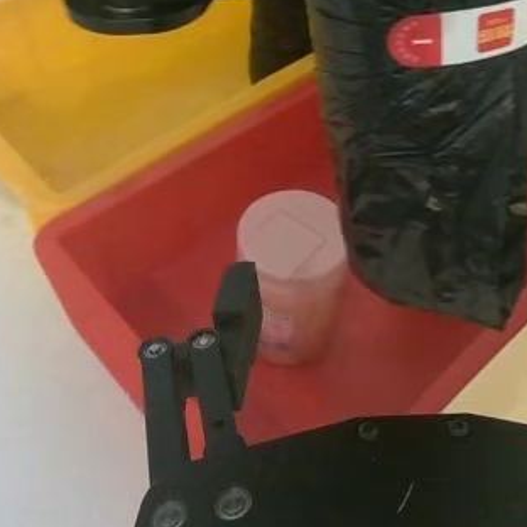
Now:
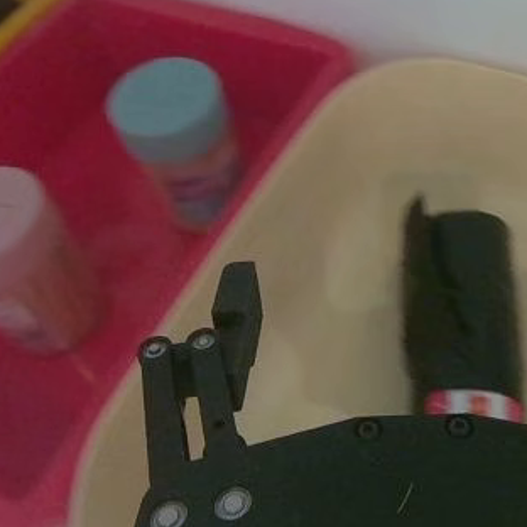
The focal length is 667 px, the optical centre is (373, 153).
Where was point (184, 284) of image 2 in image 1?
[462, 376]
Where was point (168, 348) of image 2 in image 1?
on the gripper
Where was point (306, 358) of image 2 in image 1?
hidden
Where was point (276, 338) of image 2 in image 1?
hidden
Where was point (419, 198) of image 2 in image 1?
out of view
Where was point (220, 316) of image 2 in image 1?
on the gripper
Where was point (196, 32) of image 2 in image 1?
hidden
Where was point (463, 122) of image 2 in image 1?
out of view
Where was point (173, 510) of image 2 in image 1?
on the gripper
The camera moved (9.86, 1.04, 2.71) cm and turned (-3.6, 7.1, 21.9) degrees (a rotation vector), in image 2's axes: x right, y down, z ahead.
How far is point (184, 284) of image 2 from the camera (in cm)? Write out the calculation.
Same point in image 1: (462, 376)
Lens distortion: small
With the camera's turn undone = (462, 376) rotated by (3.6, -7.1, -21.9) degrees = (446, 296)
Shift in x = 446 - 184 = 262 px
Pixels from centre = 446 - 373 = 73 px
Depth = (focal length · move right - pixels from centre · move ahead) / shift = (667 · 9.86 - 73 · 2.71) / 262 = (6576.62 - 197.83) / 262 = 6378.79 / 262 = 24.3 cm
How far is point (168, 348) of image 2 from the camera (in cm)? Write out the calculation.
Same point in image 1: it moves with the camera, so can't triangulate
Depth ≈ 14.8 cm
